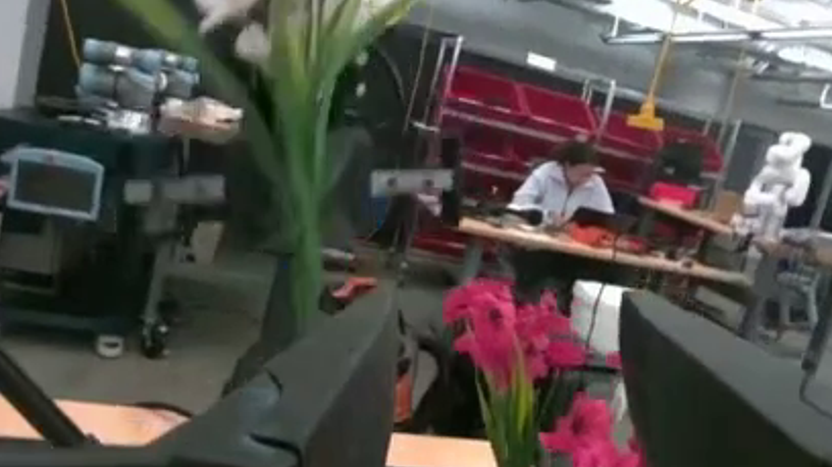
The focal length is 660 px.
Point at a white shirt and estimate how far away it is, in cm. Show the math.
Position in the image: (545, 194)
Edge pixels: (524, 183), (609, 201)
Size in pixels = √((609 - 524)² + (201 - 183)²) = 87 px
Physical size ≈ 48.2 cm
Distance = focal length × physical size / size in pixels = 660 × 48.2 / 87 = 365.7 cm
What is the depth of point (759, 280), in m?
3.600
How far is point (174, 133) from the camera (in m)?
2.602
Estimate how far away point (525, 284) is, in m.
3.717
